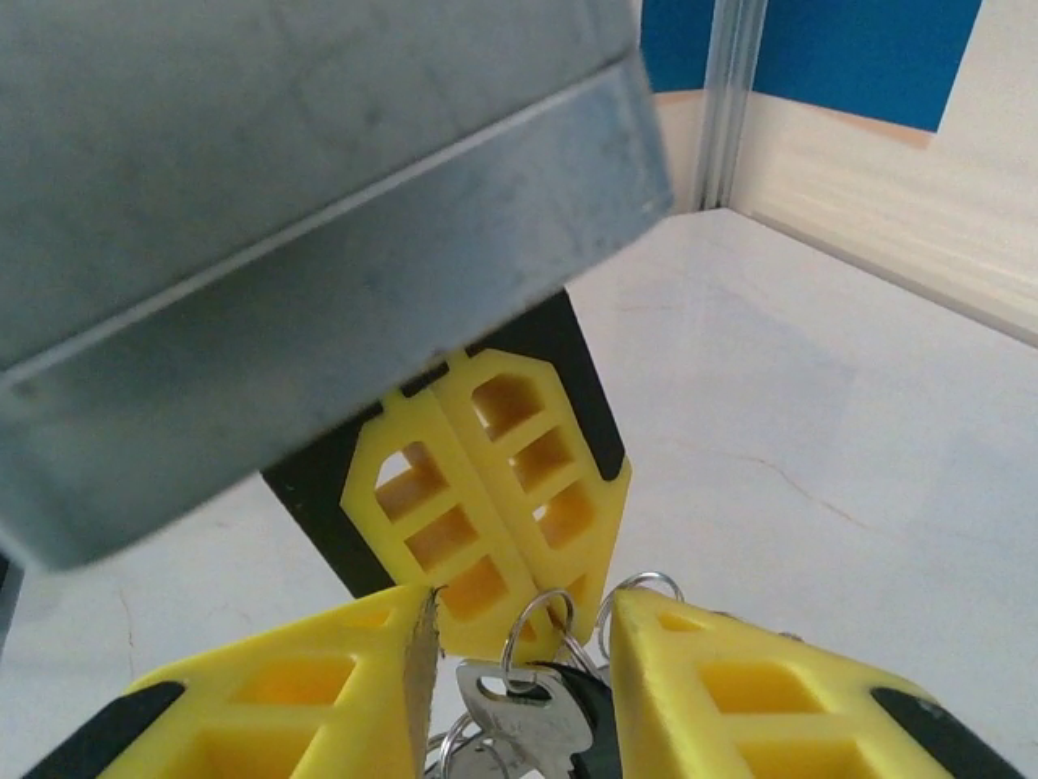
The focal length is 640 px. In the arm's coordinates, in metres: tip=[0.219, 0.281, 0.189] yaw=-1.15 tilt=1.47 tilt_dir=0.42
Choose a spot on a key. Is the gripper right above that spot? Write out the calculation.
Key: pixel (527, 714)
Where the gripper would land: (523, 742)
Error right in the image ~ 0.001 m
Error up in the image ~ 0.004 m
Image right, in the arm's axes = (cos(yaw), sin(yaw)) = (cos(-1.15), sin(-1.15)) = (0.408, -0.913)
Image up, in the arm's axes = (-sin(yaw), cos(yaw)) = (0.913, 0.408)
Move = error right * image right + error up * image up = 0.001 * (0.408, -0.913) + 0.004 * (0.913, 0.408) = (0.004, 0.001) m
Goal = tip + move = (0.219, 0.281) + (0.004, 0.001) = (0.223, 0.282) m
Distance to move = sqrt(0.004**2 + 0.001**2) = 0.004 m
Lined up (within 0.02 m)? 0.004 < 0.02, so yes
